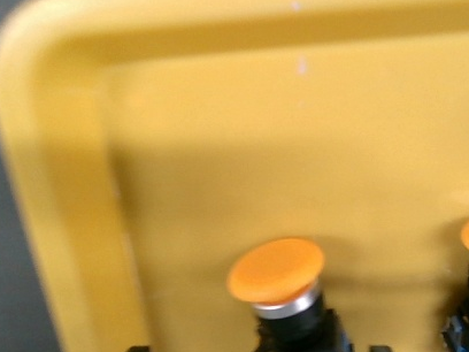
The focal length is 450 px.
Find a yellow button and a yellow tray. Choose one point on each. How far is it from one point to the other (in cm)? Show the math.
Yellow button: at (283, 267), depth ≈ 17.7 cm
Yellow tray: at (360, 105), depth ≈ 17.6 cm
Difference across the image ≈ 7.1 cm
Depth difference = 17.7 - 17.6 = 0.1 cm
Straight-line distance = sqrt(difference across the image^2 + depth difference^2) = sqrt(7.1^2 + 0.1^2) = 7.1 cm
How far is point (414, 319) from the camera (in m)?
0.21
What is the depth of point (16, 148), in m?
0.16
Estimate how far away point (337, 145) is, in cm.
18.2
